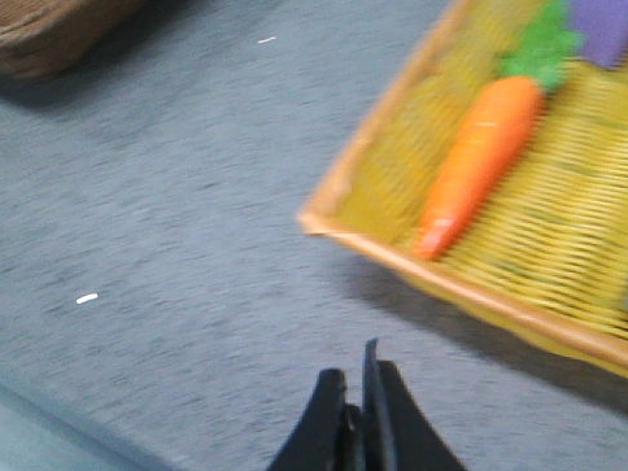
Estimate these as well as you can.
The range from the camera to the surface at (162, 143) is 17.2 inches.
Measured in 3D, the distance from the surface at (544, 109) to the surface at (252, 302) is 9.4 inches.
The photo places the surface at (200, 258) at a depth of 14.8 inches.
